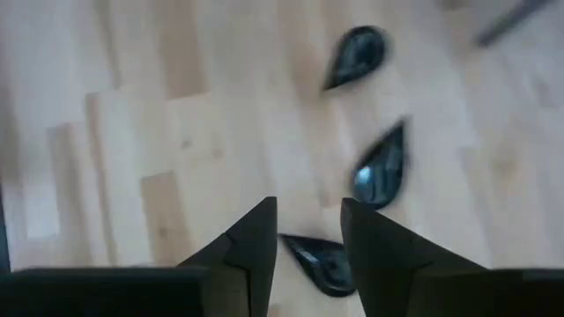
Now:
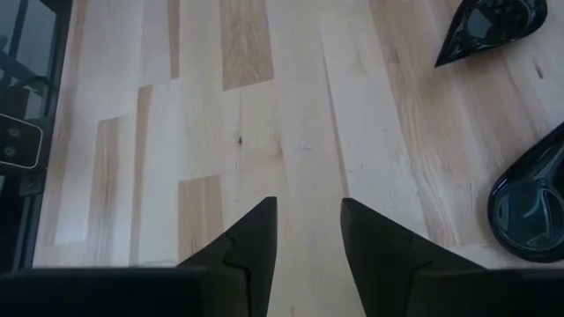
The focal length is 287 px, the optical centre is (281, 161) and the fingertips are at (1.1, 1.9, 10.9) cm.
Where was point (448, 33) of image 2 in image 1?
[329, 64]
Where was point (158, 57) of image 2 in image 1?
[97, 65]
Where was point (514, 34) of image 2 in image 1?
[367, 69]
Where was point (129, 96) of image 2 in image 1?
[75, 104]
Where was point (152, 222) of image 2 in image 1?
[122, 214]
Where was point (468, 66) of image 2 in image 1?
[341, 90]
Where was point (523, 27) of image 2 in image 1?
[372, 64]
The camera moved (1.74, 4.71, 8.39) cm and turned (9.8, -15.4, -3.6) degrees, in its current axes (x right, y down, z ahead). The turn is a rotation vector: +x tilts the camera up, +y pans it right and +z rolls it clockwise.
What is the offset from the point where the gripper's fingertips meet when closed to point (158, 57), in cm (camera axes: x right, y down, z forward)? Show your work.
Same point in image 1: (97, 65)
Lens distortion: small
Corrected for the turn = (97, 65) rotated by (-9.8, 15.4, 3.6) degrees = (200, 118)
Shift in y = 118 - 57 = 61 px
Pixels from centre = 118 - 161 = -43 px
Depth = (focal length * move down - pixels from centre * move ahead) / shift = (287 * 4.71 - (-43) * 8.39) / 61 = (1351.77 - (-360.77)) / 61 = 1712.54 / 61 = 28.1 cm
Right of the camera ~ -12.1 cm
Down from the camera ~ -10.3 cm
Offset = (right, down, depth) - fingertips = (-12.1, -10.3, 28.1) - (1.1, 1.9, 10.9) = (-13.2, -12.2, 17.2) cm
Between the fingers? no
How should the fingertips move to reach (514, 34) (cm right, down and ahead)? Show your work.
Same point in image 1: (367, 69)
Lens distortion: small
Corrected for the turn = (367, 69) rotated by (-9.8, 15.4, 3.6) degrees = (460, 121)
Shift in y = 121 - 34 = 87 px
Pixels from centre = 121 - 161 = -40 px
Depth = (focal length * move down - pixels from centre * move ahead) / shift = (287 * 4.71 - (-40) * 8.39) / 87 = (1351.77 - (-335.6)) / 87 = 1687.37 / 87 = 19.4 cm
Right of the camera ~ 16.0 cm
Down from the camera ~ -8.7 cm
Offset = (right, down, depth) - fingertips = (16.0, -8.7, 19.4) - (1.1, 1.9, 10.9) = (14.9, -10.6, 8.5) cm
Between the fingers? no
